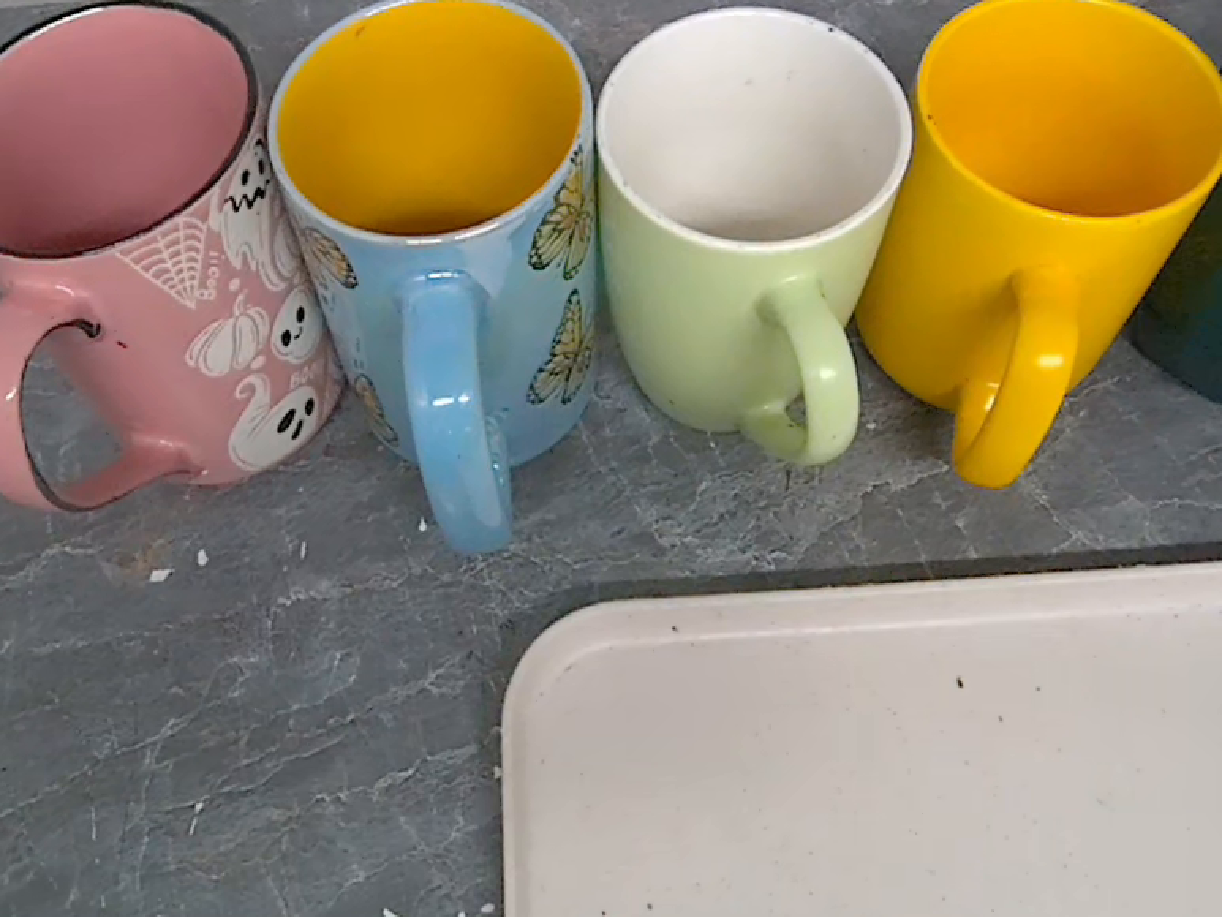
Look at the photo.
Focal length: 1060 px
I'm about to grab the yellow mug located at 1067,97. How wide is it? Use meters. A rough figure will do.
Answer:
Around 0.07 m.
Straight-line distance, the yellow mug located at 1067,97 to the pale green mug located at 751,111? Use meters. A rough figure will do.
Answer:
Around 0.10 m.
